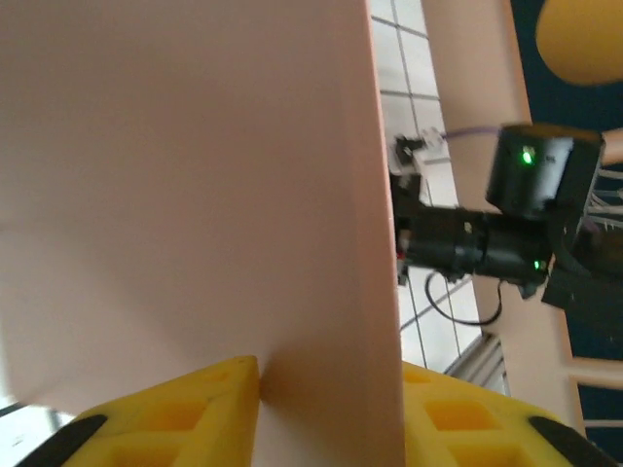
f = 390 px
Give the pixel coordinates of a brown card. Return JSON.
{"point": [195, 176]}
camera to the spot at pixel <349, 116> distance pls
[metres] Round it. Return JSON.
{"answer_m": 0.07}
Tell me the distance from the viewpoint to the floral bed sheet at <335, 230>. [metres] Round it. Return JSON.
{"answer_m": null}
